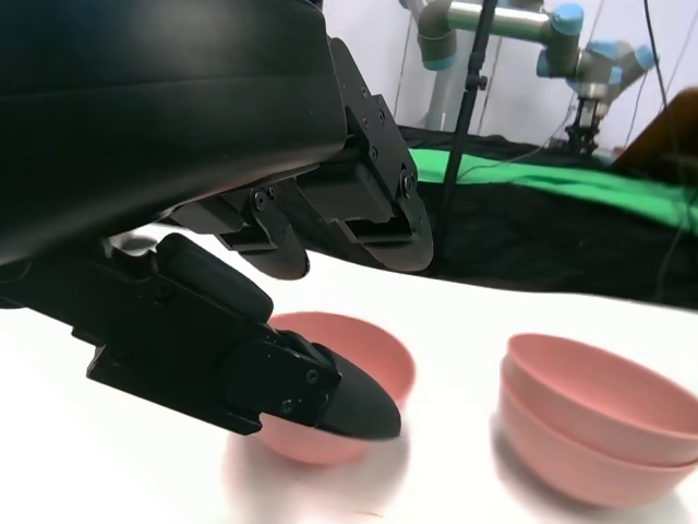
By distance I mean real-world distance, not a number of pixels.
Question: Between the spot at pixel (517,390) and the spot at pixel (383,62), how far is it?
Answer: Looks like 178.5 cm.

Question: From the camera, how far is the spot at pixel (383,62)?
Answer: It's 179.0 cm away.

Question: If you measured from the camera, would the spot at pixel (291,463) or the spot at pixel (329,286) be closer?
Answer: The spot at pixel (291,463) is closest.

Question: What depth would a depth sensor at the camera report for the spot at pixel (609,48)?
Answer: Estimated at 112.6 cm.

